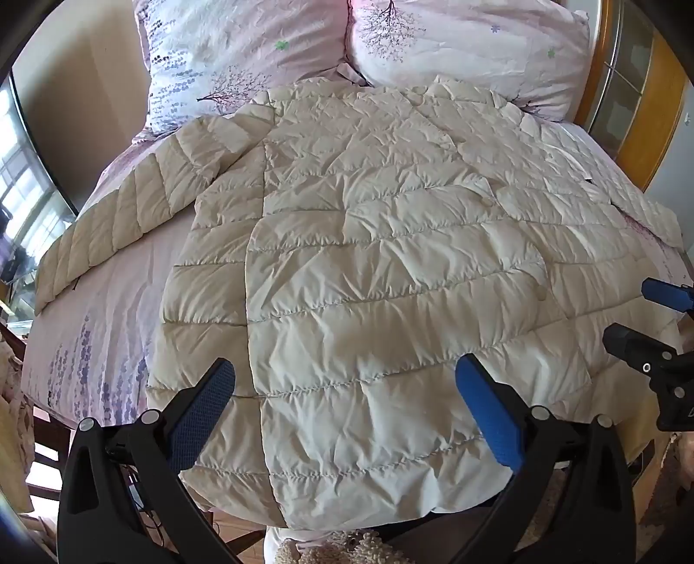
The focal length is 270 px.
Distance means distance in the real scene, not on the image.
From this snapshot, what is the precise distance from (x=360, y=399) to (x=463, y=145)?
27.8 cm

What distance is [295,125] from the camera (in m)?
0.303

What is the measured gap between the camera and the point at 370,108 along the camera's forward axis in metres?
0.326

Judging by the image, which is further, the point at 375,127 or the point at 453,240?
the point at 375,127

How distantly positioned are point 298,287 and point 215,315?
5.6cm

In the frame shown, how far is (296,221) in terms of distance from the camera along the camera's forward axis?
0.629 ft

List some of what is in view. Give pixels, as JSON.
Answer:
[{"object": "dark screen", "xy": [23, 162]}, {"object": "pink flowered sheet", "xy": [87, 347]}]

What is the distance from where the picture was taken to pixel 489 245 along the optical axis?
166mm

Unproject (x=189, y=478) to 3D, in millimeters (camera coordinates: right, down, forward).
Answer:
(-85, 110, 99)

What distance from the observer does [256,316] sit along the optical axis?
153 mm

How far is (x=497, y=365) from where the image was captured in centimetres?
12.3

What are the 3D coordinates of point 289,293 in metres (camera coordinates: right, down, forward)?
(-0.031, 0.008, 0.155)

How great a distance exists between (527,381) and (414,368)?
0.222ft

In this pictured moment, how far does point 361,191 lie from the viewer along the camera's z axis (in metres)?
0.215

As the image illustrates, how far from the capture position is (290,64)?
13.09 inches

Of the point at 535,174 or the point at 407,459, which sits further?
the point at 535,174

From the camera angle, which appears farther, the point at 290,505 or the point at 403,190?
the point at 403,190

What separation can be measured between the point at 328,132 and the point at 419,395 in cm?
29.1
